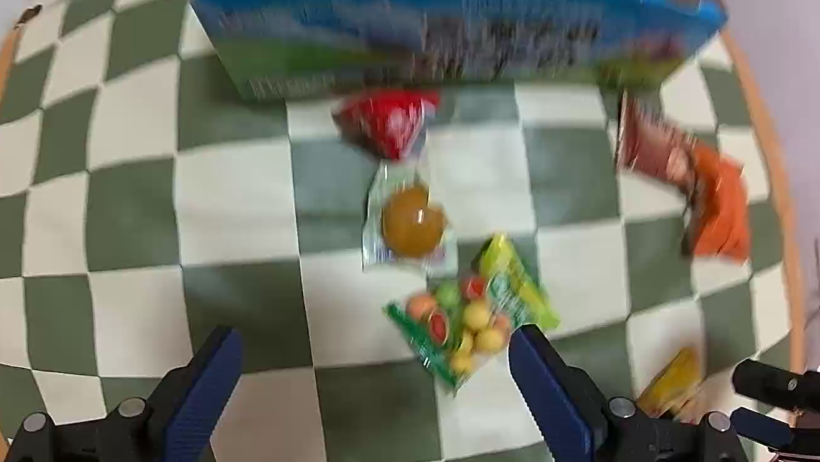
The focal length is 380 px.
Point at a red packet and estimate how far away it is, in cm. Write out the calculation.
Pixel: (390, 120)
Edges: (386, 90), (386, 158)
Size in the image = 158 - 90 = 68 px
True size ≈ 4.2 cm
Distance from the camera = focal length · true size / size in the image = 380 · 4.2 / 68 = 23.5 cm
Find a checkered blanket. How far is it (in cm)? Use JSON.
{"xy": [147, 207], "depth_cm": 22.3}
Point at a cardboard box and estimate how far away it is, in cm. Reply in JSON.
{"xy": [289, 36], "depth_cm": 16.4}
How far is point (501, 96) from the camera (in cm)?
24.3
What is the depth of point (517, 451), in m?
0.215
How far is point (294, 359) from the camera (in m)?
0.226
